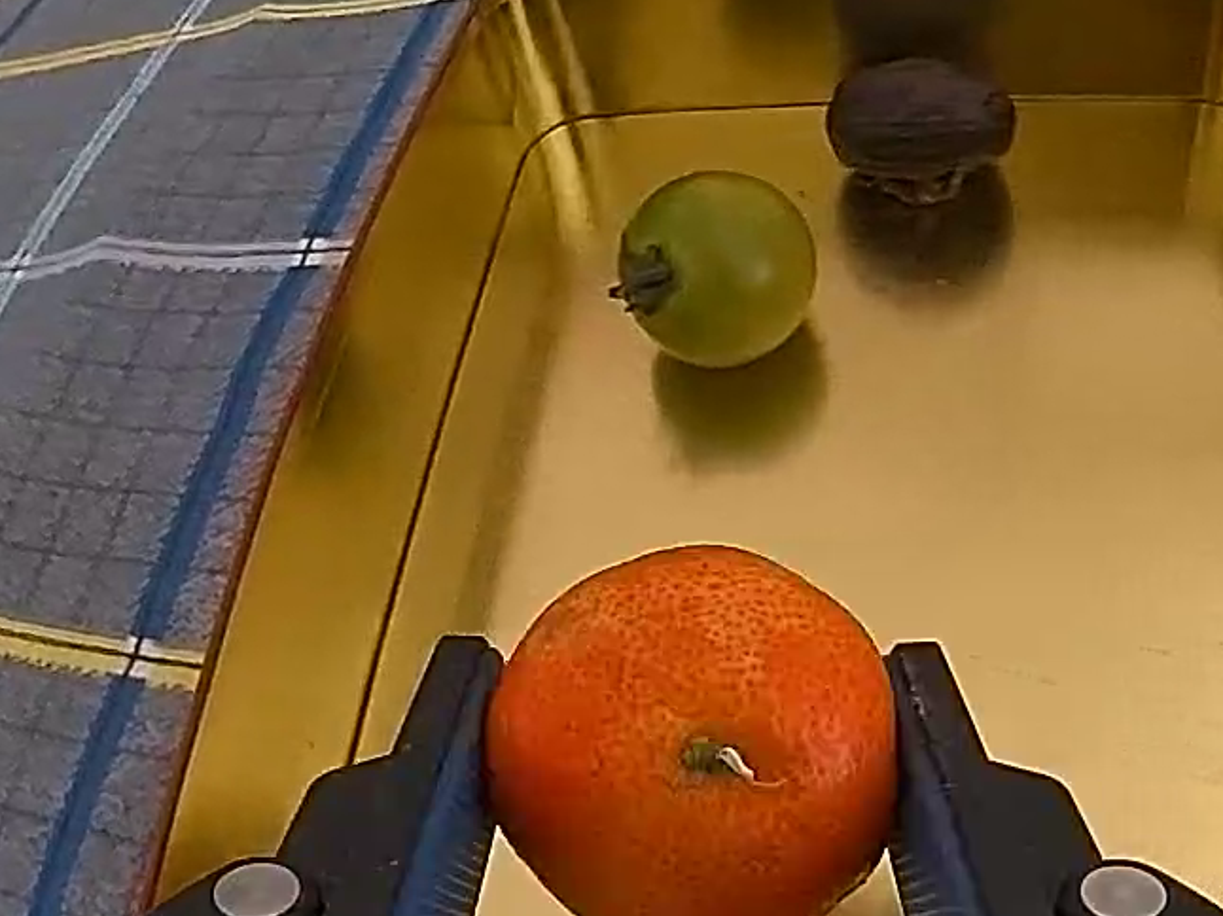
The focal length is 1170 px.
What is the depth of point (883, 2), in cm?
24.1
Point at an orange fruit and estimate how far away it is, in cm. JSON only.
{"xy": [693, 722], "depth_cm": 9.7}
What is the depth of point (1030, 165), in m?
0.245
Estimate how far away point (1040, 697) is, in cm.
17.2
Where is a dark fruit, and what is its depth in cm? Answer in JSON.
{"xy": [903, 123], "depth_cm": 22.4}
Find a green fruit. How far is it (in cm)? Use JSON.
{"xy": [714, 260], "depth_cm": 20.2}
